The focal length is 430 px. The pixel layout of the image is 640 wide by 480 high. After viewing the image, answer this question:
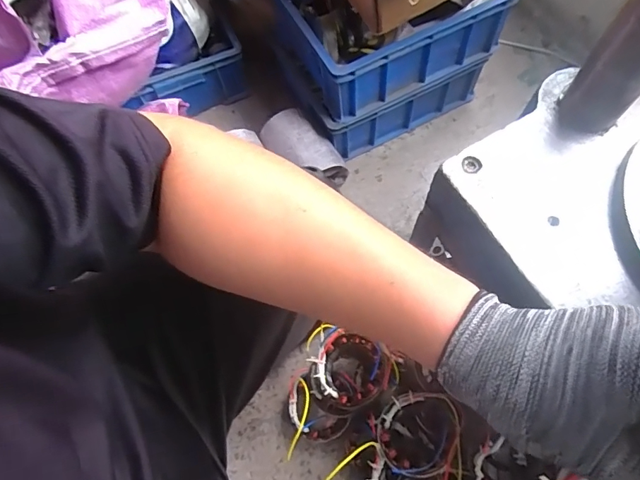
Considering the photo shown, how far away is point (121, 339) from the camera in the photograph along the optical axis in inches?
15.51

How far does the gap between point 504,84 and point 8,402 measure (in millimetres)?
1117

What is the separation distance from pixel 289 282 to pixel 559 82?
16.28 inches

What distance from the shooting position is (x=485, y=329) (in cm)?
22.1

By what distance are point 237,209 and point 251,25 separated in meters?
0.912

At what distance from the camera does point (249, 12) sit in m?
0.970

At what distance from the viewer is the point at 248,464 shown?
77.2cm

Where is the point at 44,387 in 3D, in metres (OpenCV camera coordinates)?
(-0.152, 0.083, 0.260)

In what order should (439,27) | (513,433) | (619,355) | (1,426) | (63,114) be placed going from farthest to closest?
(439,27), (63,114), (1,426), (513,433), (619,355)

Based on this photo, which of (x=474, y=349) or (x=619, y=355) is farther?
(x=474, y=349)

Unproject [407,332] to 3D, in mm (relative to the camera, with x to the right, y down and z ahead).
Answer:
(52, 53, 243)

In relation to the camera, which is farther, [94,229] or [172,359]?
[172,359]

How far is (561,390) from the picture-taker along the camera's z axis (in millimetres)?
185

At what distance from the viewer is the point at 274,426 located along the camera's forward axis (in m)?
0.787

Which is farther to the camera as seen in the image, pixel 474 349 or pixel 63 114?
pixel 63 114

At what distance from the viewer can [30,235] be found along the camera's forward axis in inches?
9.29

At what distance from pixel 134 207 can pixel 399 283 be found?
166mm

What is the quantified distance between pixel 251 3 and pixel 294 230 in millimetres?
832

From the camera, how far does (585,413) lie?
7.08 inches

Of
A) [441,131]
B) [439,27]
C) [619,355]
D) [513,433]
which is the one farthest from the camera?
[441,131]

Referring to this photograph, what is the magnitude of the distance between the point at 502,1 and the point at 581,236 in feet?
1.784

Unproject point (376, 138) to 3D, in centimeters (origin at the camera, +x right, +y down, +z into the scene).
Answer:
(13.2, -22.9, 95.5)

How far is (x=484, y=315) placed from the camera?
0.746 feet
